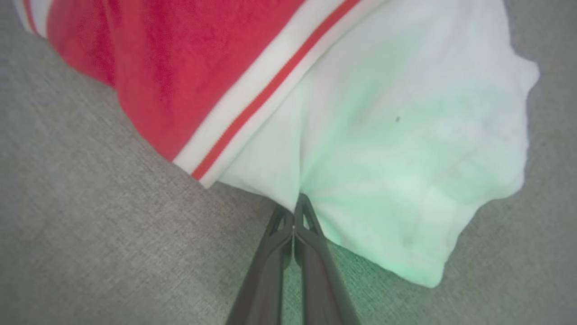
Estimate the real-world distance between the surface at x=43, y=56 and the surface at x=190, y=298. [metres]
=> 0.120 meters.
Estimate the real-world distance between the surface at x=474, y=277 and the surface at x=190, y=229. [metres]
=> 0.148 meters.
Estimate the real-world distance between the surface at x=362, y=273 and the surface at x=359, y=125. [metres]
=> 0.069 meters.
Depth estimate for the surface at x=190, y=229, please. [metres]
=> 0.097 meters.
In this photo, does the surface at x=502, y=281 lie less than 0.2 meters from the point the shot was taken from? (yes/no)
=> Yes.
